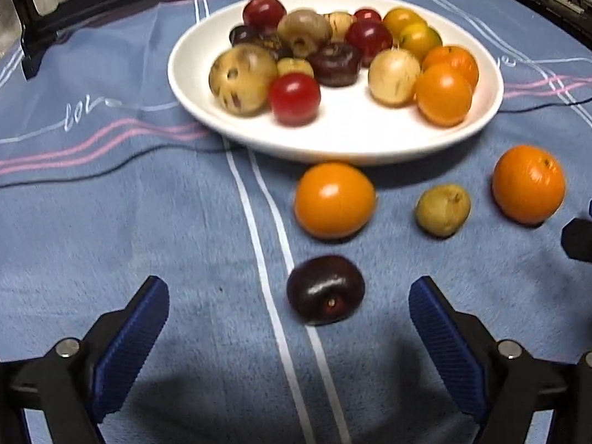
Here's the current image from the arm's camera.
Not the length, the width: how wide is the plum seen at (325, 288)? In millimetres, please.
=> 32 millimetres
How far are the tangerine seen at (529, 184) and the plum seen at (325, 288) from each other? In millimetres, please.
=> 119 millimetres
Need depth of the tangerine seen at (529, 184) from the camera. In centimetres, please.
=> 14.3 centimetres
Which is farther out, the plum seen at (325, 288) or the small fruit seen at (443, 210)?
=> The small fruit
